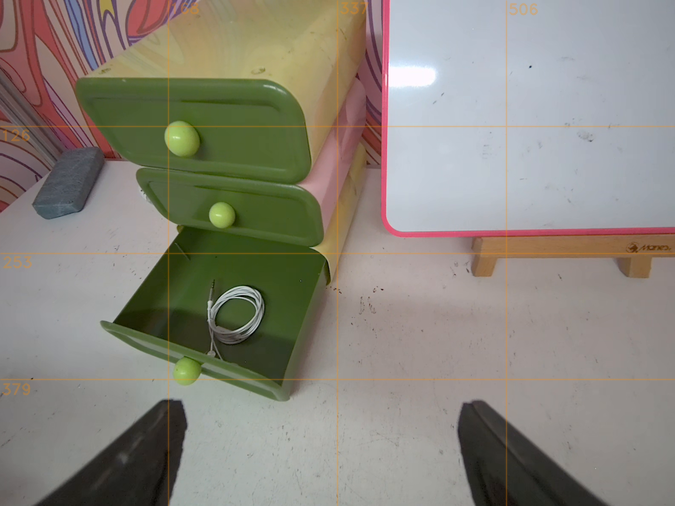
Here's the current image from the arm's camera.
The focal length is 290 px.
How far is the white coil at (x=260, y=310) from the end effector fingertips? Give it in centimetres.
I'd put it at 24.7cm.
